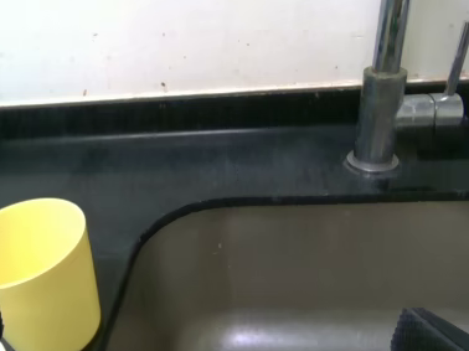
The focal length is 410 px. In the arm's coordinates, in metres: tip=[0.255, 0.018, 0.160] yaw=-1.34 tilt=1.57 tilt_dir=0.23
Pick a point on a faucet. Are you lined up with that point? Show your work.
Faucet: at (385, 75)
Where the gripper would land if lowered vertically: below the picture
Gap right in the picture ≈ 0.135 m
Gap up in the picture ≈ 0.286 m
Picture right, in the arm's axes = (cos(yaw), sin(yaw)) = (cos(-1.34), sin(-1.34)) = (0.229, -0.973)
Picture up, in the arm's axes = (-sin(yaw), cos(yaw)) = (0.973, 0.229)
Move = gap right × picture right + gap up × picture up = 0.135 × (0.229, -0.973) + 0.286 × (0.973, 0.229) = (0.309, -0.066) m
New position = tip + move = (0.255, 0.018) + (0.309, -0.066) = (0.564, -0.048) m
Length of the move = √(0.309² + (-0.066)²) = 0.316 m
Lined up (within 0.02 m)? 0.316 ≥ 0.02, so no
